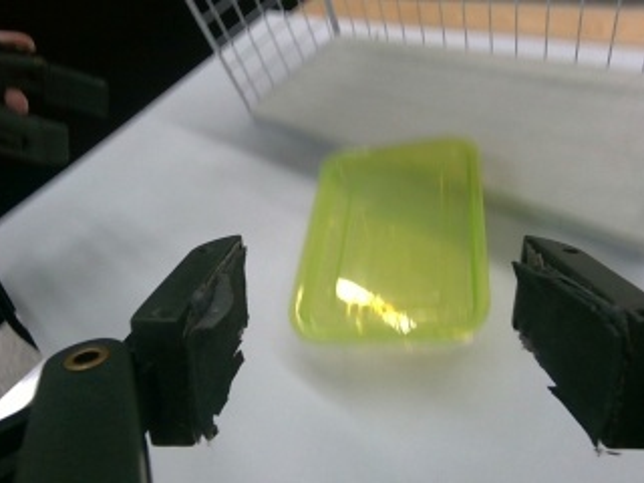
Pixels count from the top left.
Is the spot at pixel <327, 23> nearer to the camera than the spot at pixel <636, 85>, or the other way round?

spot at pixel <636, 85>

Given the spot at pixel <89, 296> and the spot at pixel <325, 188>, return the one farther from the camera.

spot at pixel <89, 296>

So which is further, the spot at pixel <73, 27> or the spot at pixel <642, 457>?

spot at pixel <73, 27>

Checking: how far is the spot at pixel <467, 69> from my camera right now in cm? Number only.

39.4

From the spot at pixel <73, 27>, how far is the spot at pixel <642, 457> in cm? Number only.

121.9

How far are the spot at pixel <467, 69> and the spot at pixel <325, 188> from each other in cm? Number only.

19.7

